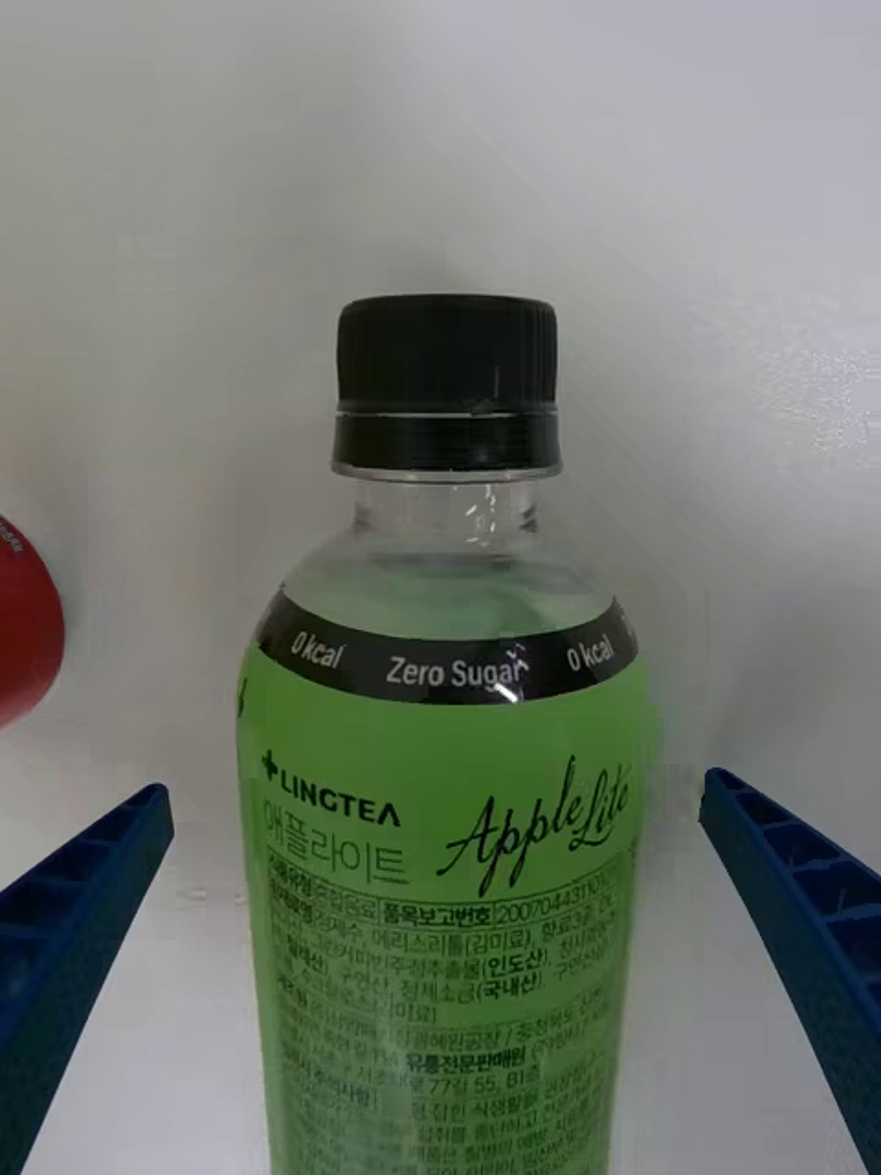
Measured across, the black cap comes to 1.2 in.
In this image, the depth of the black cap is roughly 3.6 in.
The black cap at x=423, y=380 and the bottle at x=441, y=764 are 1.9 in apart.
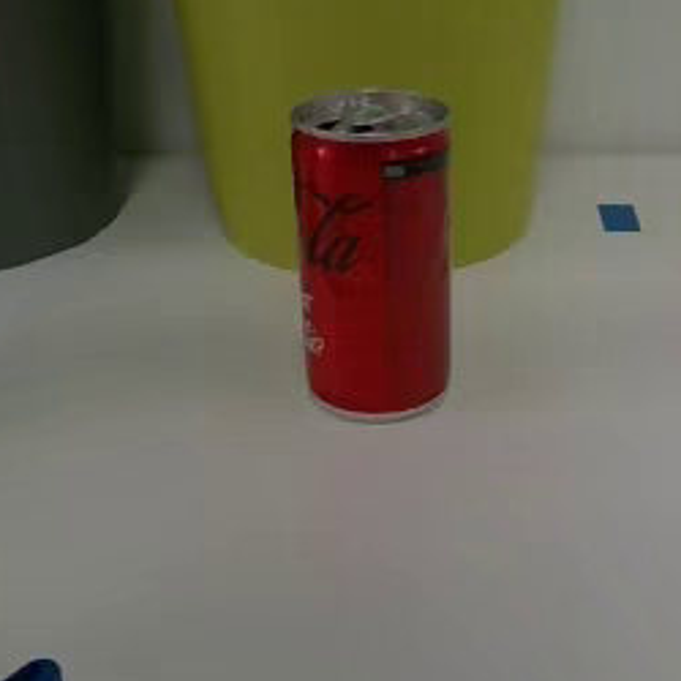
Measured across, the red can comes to 1.9 in.
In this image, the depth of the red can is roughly 13.1 in.
